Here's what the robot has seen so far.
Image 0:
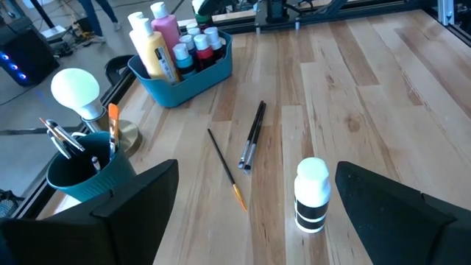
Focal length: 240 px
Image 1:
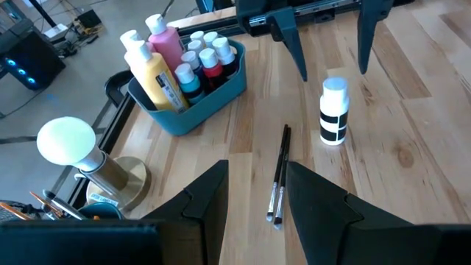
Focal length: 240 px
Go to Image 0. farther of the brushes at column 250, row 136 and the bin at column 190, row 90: the bin
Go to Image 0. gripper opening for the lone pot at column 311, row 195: 3.2 centimetres
